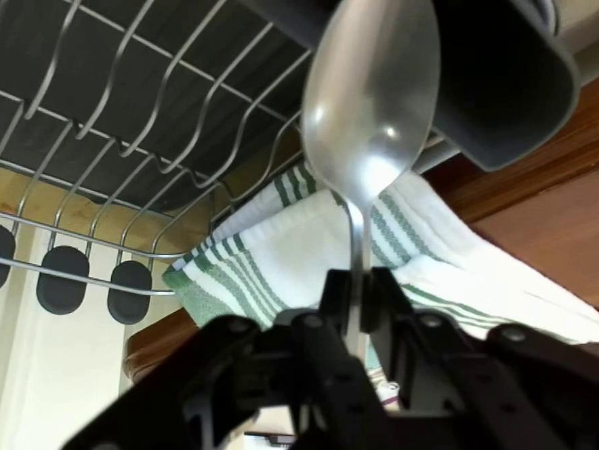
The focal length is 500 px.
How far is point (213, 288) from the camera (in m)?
0.393
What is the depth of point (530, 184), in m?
0.254
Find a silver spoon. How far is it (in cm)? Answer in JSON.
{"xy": [370, 94], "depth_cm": 15.7}
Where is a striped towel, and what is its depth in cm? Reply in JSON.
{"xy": [250, 275], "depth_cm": 37.1}
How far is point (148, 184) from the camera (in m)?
0.419
